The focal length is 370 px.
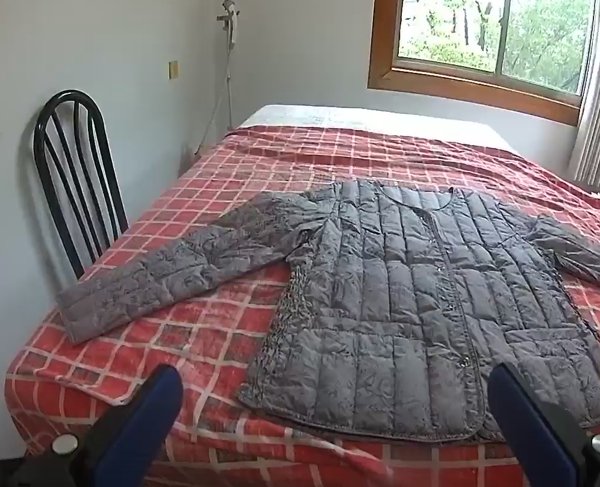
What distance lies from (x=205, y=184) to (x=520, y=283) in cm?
67.6

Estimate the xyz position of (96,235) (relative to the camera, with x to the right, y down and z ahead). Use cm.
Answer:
(-73.5, -4.0, 119.0)

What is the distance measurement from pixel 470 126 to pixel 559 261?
99.2 centimetres

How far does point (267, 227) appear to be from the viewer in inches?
24.01

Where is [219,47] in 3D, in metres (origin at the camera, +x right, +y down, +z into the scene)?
(-0.517, -1.209, 2.024)

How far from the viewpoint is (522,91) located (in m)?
1.98

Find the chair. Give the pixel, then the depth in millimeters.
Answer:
[75,171], 1057 millimeters

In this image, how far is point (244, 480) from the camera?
30.2cm

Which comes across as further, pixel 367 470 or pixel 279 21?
pixel 279 21

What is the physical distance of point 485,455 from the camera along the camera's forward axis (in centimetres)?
27.8

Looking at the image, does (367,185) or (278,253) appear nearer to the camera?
(278,253)

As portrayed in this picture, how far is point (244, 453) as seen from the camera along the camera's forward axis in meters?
0.30

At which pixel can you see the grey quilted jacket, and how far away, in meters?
[412, 304], 0.442 meters

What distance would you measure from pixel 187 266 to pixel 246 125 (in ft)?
2.75

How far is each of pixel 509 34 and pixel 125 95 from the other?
88.16 inches

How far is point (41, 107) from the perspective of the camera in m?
0.88

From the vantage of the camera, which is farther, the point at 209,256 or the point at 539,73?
the point at 539,73

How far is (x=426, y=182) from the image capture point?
0.83 m

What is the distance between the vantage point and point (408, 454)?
0.960ft

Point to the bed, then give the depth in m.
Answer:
[334, 466], 0.292 m
